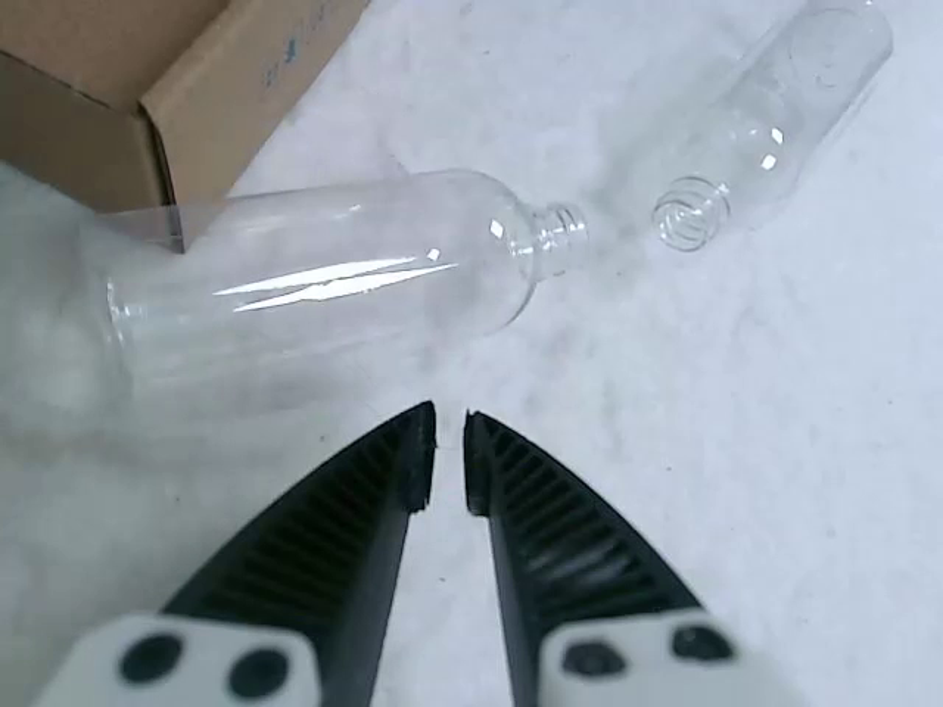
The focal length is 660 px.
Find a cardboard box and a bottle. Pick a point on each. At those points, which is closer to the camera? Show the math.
Cardboard box: pixel (96, 103), depth ≈ 12.2 cm
Bottle: pixel (744, 148), depth ≈ 21.3 cm
Comparison: 12.2 < 21.3
Closer: cardboard box
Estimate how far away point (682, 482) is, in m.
0.193
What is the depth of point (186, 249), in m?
0.166
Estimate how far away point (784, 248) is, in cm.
23.9
